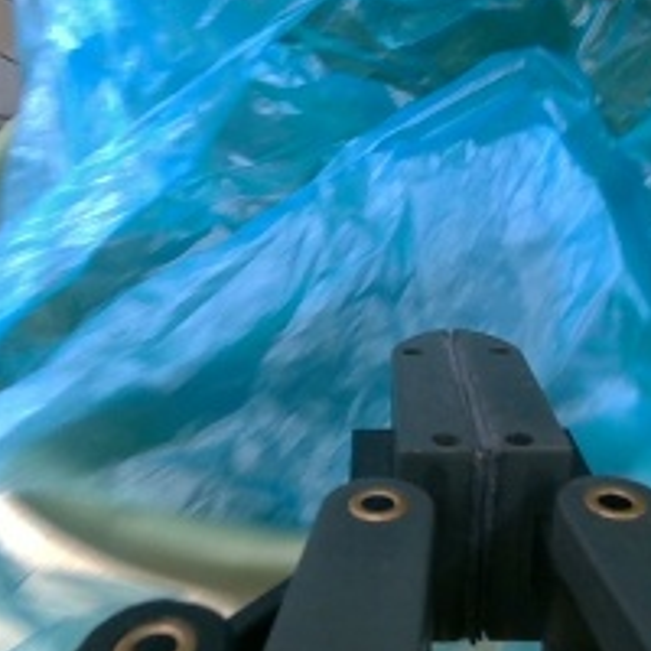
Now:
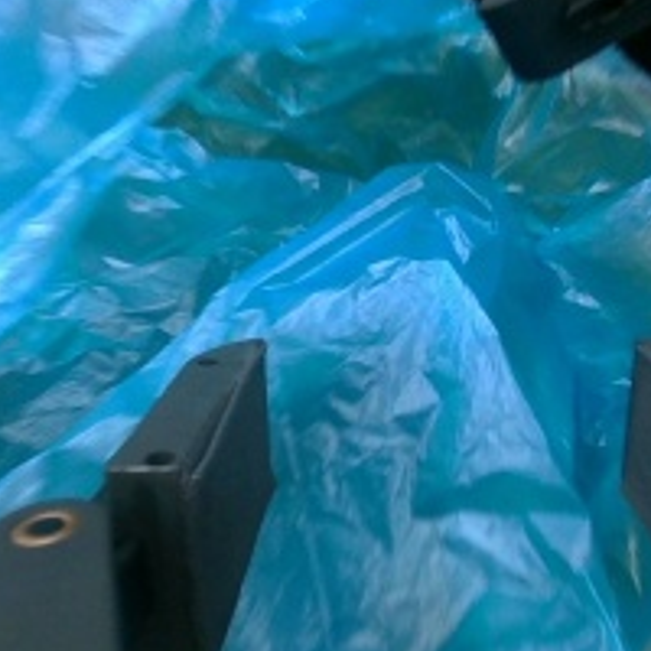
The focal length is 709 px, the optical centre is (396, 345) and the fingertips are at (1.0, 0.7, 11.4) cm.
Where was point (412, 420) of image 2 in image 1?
[525, 248]
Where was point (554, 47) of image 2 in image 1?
out of view
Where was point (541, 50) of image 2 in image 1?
out of view
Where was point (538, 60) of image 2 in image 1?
out of view
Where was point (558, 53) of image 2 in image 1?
out of view
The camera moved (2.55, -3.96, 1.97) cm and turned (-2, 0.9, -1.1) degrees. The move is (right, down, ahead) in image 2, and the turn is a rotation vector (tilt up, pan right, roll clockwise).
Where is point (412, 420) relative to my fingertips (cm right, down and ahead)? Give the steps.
In image 1: (525, 248)
Lens distortion: small
With the camera's turn undone = (525, 248) rotated by (2, -0.9, 1.1) degrees = (516, 225)
Parallax in y = 225 - 420 = -195 px
Pixels from centre = 225 - 345 = -120 px
Depth = (focal length × move down - pixels from centre × move ahead) / parallax = (709 × (-3.96) - (-120) × 1.97) / (-195) = (-2807.64 - (-236.4)) / (-195) = -2571.24 / (-195) = 13.2 cm
Right of the camera = (x - centre x) × depth / focal length = (412 - 396) × 13.2 / 709 = 0.3 cm
Down from the camera = (y - centre y) × depth / focal length = (420 - 345) × 13.2 / 709 = 1.4 cm
From the fingertips = (right, down, depth) - fingertips = (0.3, 1.4, 13.2) - (1.0, 0.7, 11.4) = (-0.7, 0.7, 1.8) cm
Between the fingers? no
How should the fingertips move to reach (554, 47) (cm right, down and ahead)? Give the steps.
In image 1: out of view, so can't triangulate
Depth ≈ 16.0 cm
Right of the camera = (x - centre x) × depth / focal length = (554 - 396) × 16.0 / 709 = 3.6 cm
Down from the camera = (y - centre y) × depth / focal length = (47 - 345) × 16.0 / 709 = -6.7 cm
From the fingertips = (right, down, depth) - fingertips = (3.6, -6.7, 16.0) - (1.0, 0.7, 11.4) = (2.6, -7.4, 4.6) cm
Between the fingers? no
